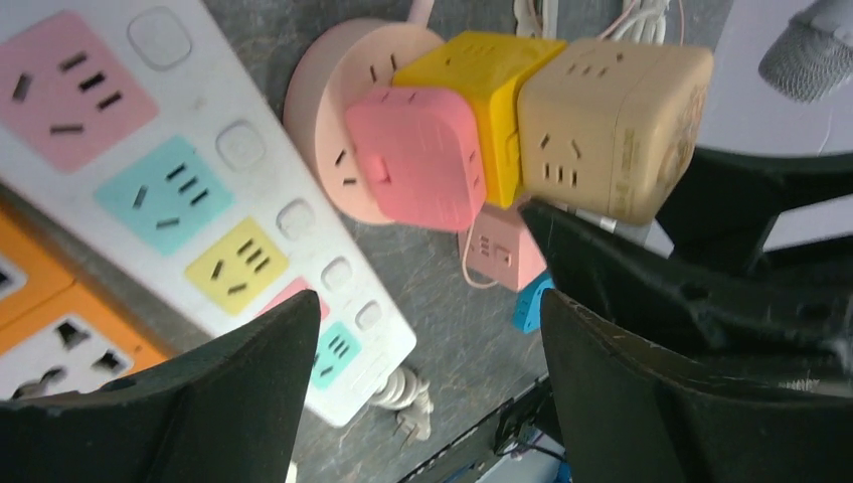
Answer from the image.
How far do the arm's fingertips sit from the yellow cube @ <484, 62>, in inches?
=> The yellow cube @ <484, 62> sits 4.1 in from the gripper's fingertips.
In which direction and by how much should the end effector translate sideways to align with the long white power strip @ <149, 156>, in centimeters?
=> The lateral shift required before the jaws line up with the long white power strip @ <149, 156> is 9.3 cm to the left.
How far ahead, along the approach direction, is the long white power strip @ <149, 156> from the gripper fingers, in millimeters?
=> The forward offset of the long white power strip @ <149, 156> from the gripper's fingertips along the approach axis is 34 mm.
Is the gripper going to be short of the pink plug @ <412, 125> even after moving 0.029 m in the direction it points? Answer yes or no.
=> yes
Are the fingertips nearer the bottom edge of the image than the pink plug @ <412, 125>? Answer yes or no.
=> Yes.
